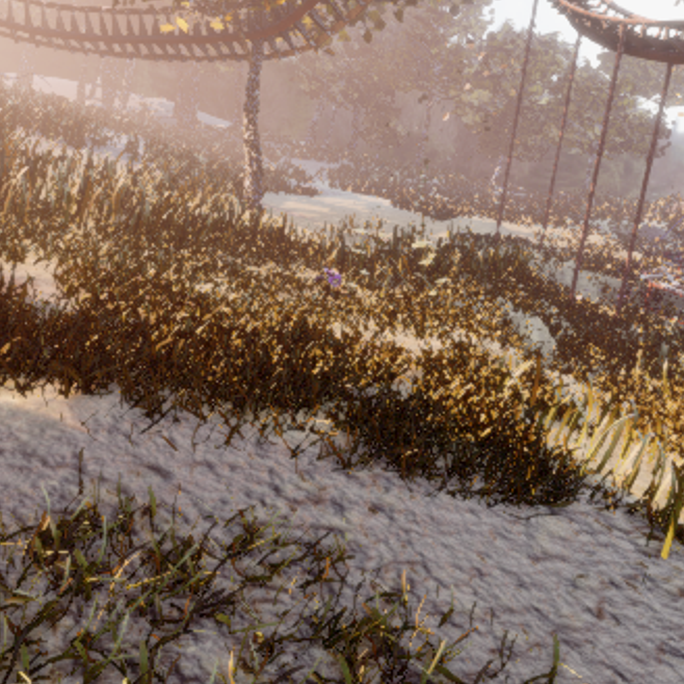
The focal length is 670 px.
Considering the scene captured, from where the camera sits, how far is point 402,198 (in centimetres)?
4266

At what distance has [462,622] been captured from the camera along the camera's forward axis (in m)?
4.80

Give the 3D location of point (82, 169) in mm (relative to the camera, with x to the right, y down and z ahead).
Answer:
(-9186, -6254, 24262)

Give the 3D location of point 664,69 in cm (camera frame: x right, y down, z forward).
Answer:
(3642, -3073, 6997)

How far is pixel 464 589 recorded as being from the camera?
5198 mm

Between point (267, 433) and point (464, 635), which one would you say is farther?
point (267, 433)

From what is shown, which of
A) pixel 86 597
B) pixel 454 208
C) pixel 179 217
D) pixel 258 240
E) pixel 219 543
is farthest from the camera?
pixel 454 208

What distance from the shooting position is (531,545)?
6.09 meters

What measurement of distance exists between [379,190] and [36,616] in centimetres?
4683

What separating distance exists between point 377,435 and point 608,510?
2.66 m

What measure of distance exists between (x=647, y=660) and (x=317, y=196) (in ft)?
125

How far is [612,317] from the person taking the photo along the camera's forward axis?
22710 mm

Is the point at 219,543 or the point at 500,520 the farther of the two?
the point at 500,520

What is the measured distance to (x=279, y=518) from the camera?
18.3 ft

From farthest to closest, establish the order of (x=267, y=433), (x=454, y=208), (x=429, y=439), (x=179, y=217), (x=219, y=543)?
(x=454, y=208)
(x=179, y=217)
(x=429, y=439)
(x=267, y=433)
(x=219, y=543)

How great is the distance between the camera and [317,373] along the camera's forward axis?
854cm

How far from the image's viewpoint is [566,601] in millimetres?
5336

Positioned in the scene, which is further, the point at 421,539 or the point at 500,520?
the point at 500,520

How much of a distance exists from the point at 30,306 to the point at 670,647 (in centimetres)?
750

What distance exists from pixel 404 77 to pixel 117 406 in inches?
2801

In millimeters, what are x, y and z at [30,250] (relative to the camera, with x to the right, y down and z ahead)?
(-5007, -1530, 11193)

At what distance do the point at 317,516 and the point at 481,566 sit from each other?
1.42 m

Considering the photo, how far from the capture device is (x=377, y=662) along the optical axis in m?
4.08
